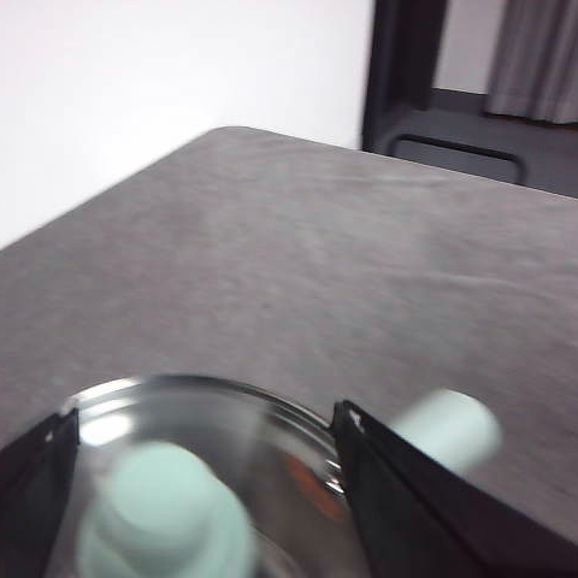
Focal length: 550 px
The estimated depth of the knob from the camera is 0.144 m.
Taken left-right from the claw, the knob is located 0.013 m to the left.
The up/down move of the end effector in its own frame that lines it up with the knob is 0.034 m down.
